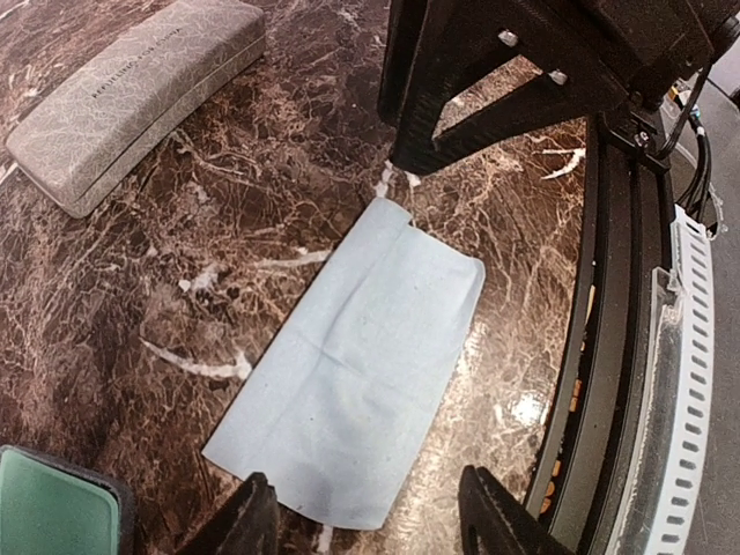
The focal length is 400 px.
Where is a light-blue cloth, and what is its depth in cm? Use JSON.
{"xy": [330, 416], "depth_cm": 15.0}
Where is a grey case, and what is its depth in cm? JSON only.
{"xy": [109, 115], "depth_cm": 15.2}
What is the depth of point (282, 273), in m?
0.172
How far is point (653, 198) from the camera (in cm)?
22.9
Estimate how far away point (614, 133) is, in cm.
23.5
